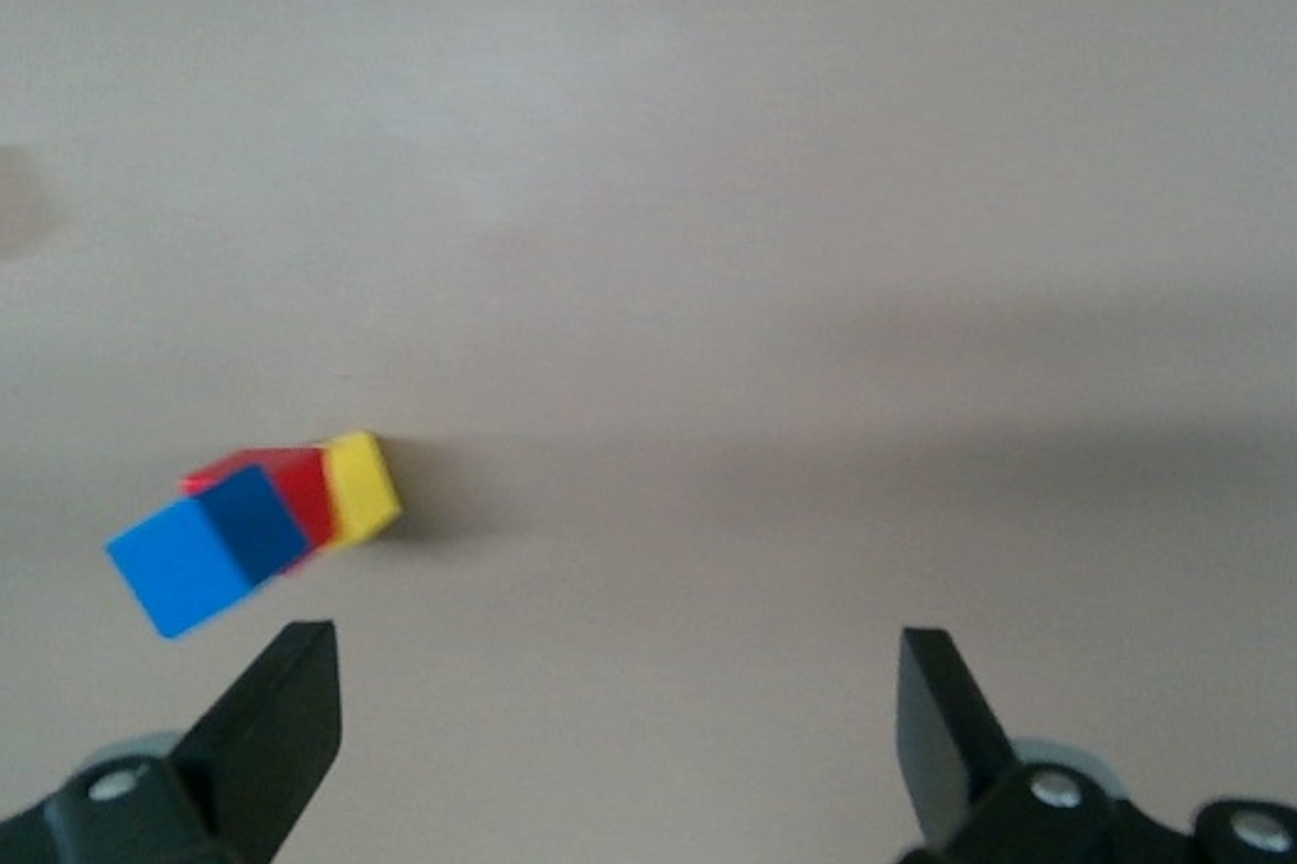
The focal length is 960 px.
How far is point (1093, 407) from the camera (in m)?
0.487
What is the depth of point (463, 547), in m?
0.539
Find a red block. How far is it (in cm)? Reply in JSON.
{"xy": [296, 471], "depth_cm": 45.9}
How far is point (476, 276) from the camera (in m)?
0.517
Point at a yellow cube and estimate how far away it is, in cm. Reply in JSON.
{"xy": [367, 508], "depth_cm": 50.9}
